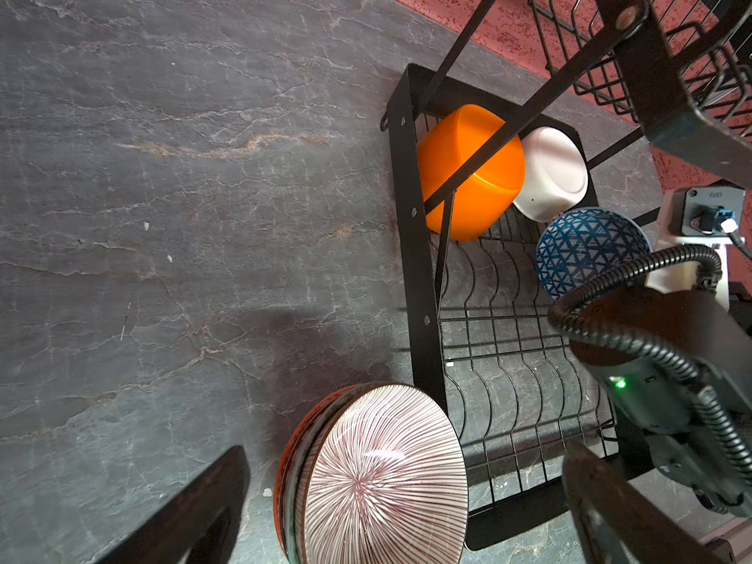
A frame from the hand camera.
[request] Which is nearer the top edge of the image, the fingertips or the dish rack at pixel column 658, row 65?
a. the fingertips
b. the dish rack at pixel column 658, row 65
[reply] b
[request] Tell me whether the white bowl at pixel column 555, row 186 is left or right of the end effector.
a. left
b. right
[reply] b
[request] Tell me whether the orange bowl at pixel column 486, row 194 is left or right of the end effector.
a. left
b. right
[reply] b
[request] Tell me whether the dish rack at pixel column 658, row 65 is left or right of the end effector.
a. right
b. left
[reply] a
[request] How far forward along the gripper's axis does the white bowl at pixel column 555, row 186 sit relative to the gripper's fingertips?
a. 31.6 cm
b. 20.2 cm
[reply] a
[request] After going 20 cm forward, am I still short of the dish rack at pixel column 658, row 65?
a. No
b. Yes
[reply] a
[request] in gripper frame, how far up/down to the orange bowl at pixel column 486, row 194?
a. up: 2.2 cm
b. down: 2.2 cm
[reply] a
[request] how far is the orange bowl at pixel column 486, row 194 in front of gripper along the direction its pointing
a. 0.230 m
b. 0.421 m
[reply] a
